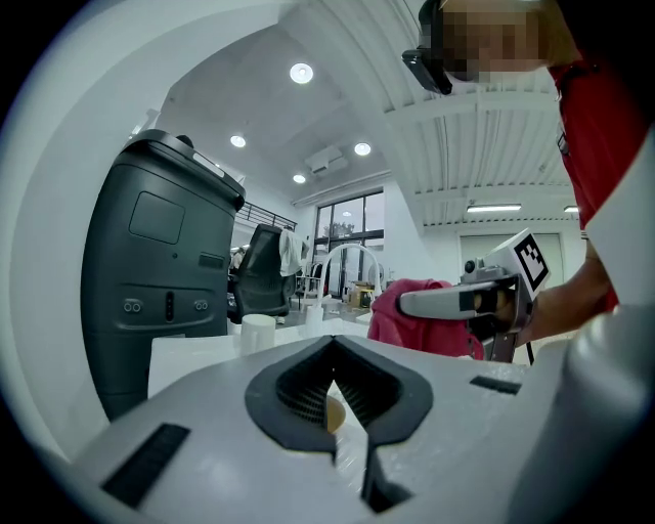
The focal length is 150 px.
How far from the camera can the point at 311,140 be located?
3.62m

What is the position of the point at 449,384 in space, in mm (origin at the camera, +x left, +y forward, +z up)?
(-47, 40, -48)

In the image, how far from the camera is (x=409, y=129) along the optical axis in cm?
146.3

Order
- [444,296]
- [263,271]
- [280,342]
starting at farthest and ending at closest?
[263,271]
[280,342]
[444,296]

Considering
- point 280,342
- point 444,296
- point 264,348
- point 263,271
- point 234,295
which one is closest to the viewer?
point 444,296

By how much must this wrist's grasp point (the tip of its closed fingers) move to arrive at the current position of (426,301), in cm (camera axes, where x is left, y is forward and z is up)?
(-8.8, 2.4, 1.3)

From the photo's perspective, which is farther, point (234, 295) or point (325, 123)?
point (325, 123)

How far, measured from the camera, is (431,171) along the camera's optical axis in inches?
79.23

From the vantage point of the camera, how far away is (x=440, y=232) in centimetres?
359.7

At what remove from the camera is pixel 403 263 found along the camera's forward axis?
4.10 metres

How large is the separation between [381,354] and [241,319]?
36.75 inches

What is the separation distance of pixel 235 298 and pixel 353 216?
533.0 centimetres

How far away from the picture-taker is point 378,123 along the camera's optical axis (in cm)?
148.5

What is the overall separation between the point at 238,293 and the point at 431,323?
93.2 centimetres

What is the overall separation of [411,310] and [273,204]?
6.74 meters

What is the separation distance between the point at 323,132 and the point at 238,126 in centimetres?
235.5

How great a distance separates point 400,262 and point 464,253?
1730 millimetres

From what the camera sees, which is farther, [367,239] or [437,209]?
[367,239]

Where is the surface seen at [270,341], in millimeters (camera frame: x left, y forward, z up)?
(137, 331, -194)

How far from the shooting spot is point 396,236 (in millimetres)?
4280

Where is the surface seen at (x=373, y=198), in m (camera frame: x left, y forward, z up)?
(-1.592, 5.205, 2.227)

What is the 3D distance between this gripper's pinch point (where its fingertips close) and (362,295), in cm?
393.6

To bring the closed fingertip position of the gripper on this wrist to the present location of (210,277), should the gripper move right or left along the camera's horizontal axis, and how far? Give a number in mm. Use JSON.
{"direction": "left", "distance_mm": 443}

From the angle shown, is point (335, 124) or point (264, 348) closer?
point (264, 348)

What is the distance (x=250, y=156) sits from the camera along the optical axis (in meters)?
4.20

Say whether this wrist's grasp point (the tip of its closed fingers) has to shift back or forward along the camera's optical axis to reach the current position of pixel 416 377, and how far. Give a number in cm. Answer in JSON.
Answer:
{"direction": "back", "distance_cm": 6.3}

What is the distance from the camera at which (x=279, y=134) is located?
11.293 ft
